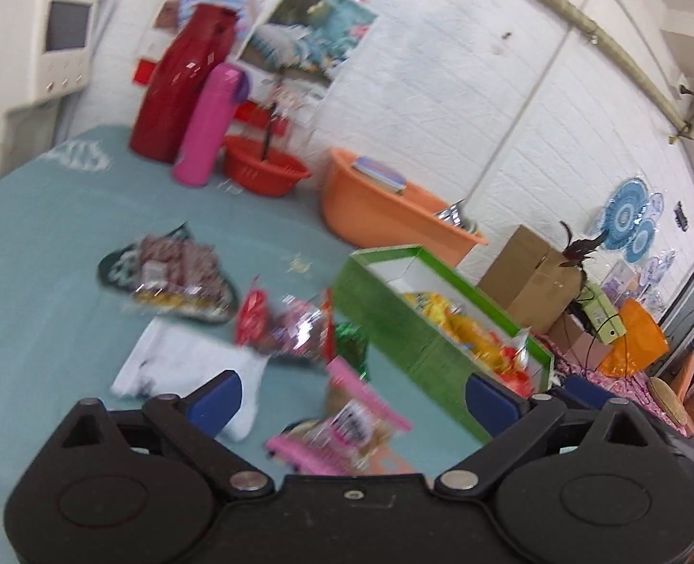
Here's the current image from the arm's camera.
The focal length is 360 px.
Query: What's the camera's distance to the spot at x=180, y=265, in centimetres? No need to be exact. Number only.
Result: 30
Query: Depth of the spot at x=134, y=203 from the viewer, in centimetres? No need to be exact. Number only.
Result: 40
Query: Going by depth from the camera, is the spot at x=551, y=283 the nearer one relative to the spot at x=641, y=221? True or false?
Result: true
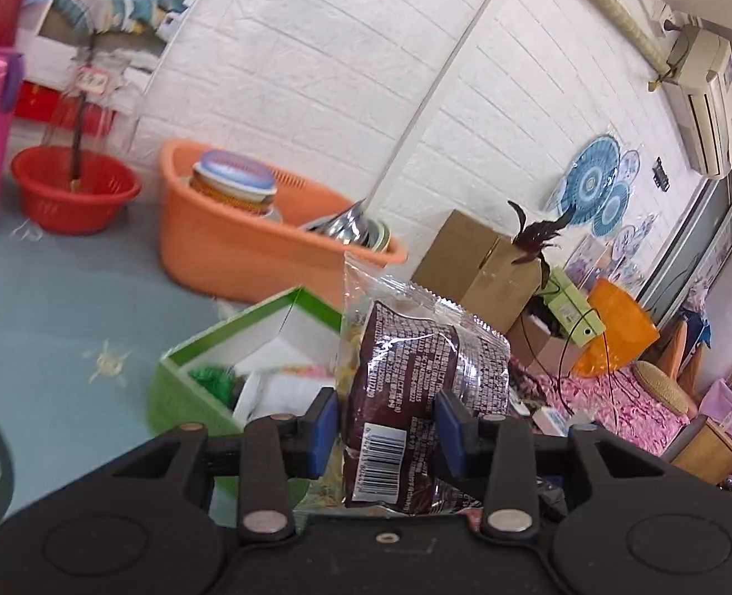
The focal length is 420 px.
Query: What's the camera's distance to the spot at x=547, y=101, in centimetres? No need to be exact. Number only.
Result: 82
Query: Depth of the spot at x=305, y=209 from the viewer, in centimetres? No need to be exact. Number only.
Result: 68
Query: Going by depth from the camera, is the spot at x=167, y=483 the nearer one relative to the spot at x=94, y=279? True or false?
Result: true
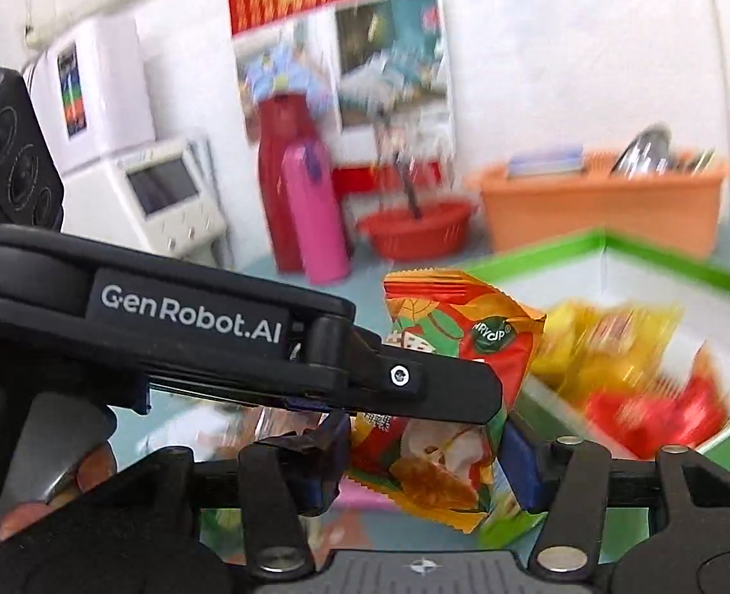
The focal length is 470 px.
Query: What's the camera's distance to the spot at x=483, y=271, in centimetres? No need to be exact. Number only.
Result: 40
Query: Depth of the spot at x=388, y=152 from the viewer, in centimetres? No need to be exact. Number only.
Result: 71
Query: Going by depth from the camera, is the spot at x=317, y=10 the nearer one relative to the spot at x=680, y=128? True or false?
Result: false
